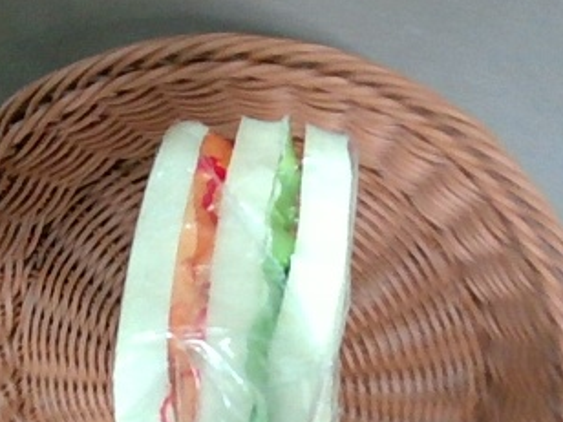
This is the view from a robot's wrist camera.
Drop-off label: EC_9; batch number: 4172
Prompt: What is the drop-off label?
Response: EC_9

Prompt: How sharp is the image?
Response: Somewhat soft and grainy

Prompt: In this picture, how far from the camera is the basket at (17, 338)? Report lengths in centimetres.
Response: The estimated depth of the basket at (17, 338) from the camera is 32.7 centimetres.

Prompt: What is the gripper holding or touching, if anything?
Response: No gripper is visible in the photo, so nothing can be seen being held or touched by it.

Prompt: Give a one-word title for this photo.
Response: Sandwich

